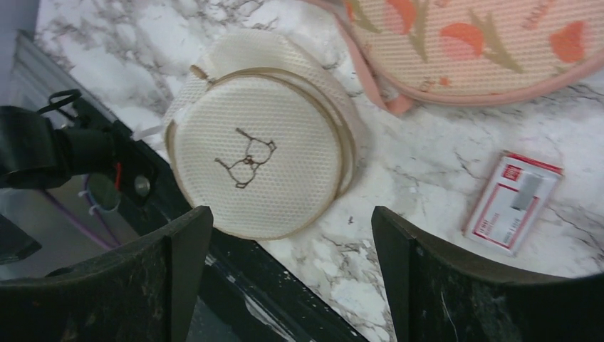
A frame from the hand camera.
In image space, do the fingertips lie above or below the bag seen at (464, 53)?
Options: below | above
below
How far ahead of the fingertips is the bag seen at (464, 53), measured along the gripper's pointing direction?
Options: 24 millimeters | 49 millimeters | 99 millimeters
99 millimeters
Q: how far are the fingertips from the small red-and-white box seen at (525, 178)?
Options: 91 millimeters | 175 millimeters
175 millimeters
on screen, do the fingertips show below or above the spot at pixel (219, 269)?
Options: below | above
above
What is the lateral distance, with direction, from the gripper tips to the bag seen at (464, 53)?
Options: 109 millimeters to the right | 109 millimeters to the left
109 millimeters to the right
